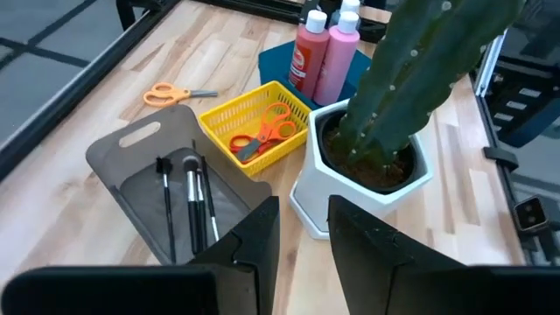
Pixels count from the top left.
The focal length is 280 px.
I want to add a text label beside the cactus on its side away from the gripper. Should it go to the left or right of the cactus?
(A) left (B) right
(B)
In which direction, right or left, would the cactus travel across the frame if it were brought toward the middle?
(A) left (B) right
(A)
